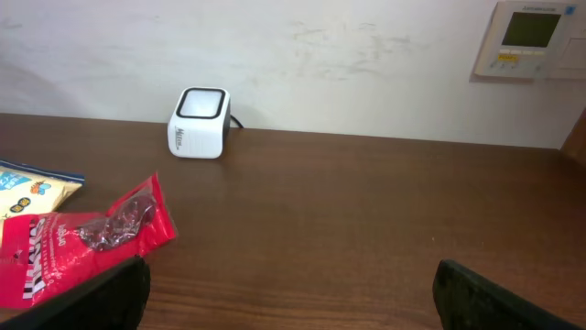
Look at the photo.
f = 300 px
1. What's the spatial distance between the point at <526, 157> and the point at <418, 165>?
A) 0.423 meters B) 0.151 meters C) 0.253 meters
C
2. How far is the point at <359, 13> from where the picture was taken?
A) 0.508 meters B) 0.242 meters
A
3. Depth-wise, the point at <416, 194> or the point at <418, 165>: which comes first?
A) the point at <416, 194> B) the point at <418, 165>
A
4. Measured from the camera, is the point at <312, 279> farther than the point at <491, 220>?
A) Yes B) No
B
5. Work out how far the point at <416, 194> is from the point at <359, 13>.
A) 0.319 meters B) 0.220 meters
A
6. Report the depth value at the point at <526, 157>.
A) 1.278 meters B) 0.590 meters
B
7. What's the 3D distance the point at <312, 279> to the point at <491, 220>?
A) 0.275 meters B) 0.125 meters
A
